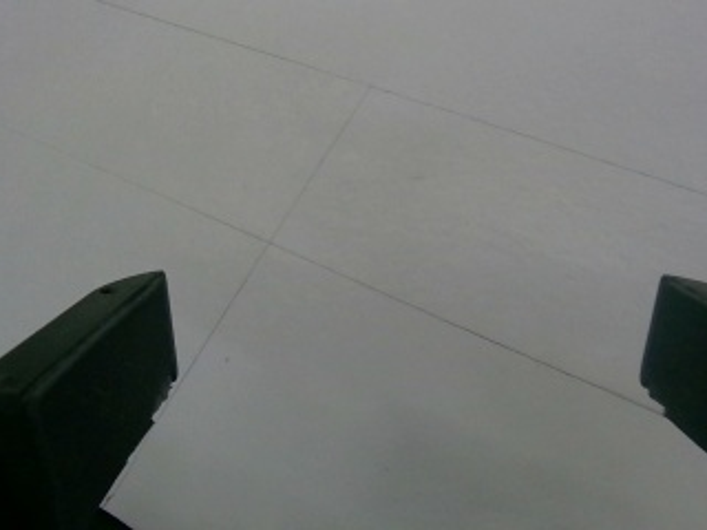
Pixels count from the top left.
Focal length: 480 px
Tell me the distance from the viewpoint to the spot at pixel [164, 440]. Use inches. 6.6 inches
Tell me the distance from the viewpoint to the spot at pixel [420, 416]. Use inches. 6.5 inches
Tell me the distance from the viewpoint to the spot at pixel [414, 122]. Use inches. 8.6 inches
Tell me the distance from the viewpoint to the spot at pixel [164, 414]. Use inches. 6.8 inches
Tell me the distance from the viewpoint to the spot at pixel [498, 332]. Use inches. 6.9 inches
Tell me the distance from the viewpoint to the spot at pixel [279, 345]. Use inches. 7.0 inches
